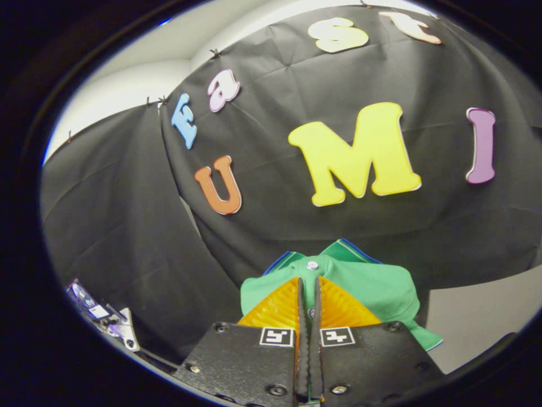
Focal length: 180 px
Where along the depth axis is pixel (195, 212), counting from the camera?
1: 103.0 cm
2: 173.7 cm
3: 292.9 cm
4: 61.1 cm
1
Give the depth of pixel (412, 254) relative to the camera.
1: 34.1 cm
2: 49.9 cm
2
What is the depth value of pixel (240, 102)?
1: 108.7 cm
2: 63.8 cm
2
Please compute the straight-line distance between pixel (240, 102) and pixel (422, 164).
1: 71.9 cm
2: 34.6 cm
1
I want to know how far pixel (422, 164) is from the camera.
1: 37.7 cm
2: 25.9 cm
1
